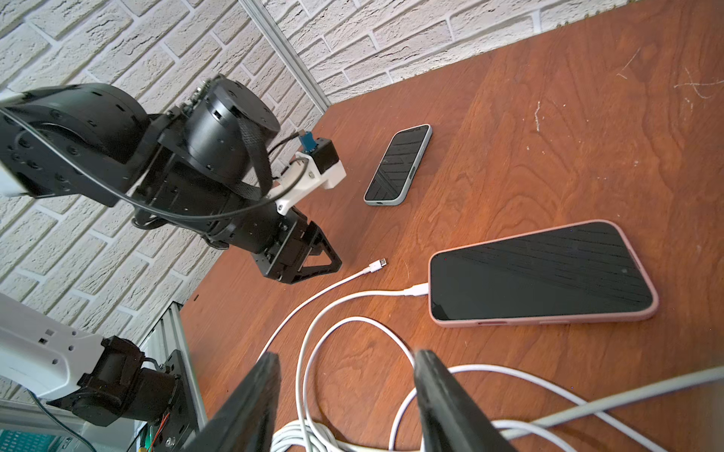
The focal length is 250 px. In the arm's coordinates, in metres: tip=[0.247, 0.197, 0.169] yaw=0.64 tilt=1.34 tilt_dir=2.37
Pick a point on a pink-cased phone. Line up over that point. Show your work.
Pink-cased phone: pixel (612, 316)
Spot straight below the gripper: (477, 440)
Gap right in the picture ≈ 0.112 m
Gap up in the picture ≈ 0.052 m
Picture right, in the arm's axes = (cos(yaw), sin(yaw)) = (cos(0.64), sin(0.64)) = (0.802, 0.597)
Picture up, in the arm's axes = (-sin(yaw), cos(yaw)) = (-0.597, 0.802)
Move = gap right × picture right + gap up × picture up = 0.112 × (0.802, 0.597) + 0.052 × (-0.597, 0.802) = (0.059, 0.109) m
New position = tip + move = (0.247, 0.197) + (0.059, 0.109) = (0.306, 0.306) m
Length of the move = √(0.059² + 0.109²) = 0.124 m
Lined up already (within 0.02 m)? 0.124 ≥ 0.02, so no
